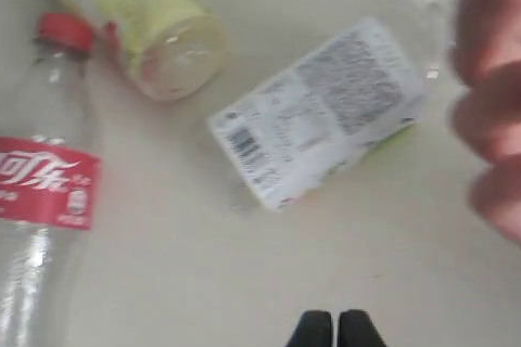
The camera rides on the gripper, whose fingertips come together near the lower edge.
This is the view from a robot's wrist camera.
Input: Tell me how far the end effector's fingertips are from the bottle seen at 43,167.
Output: about 9.7 in
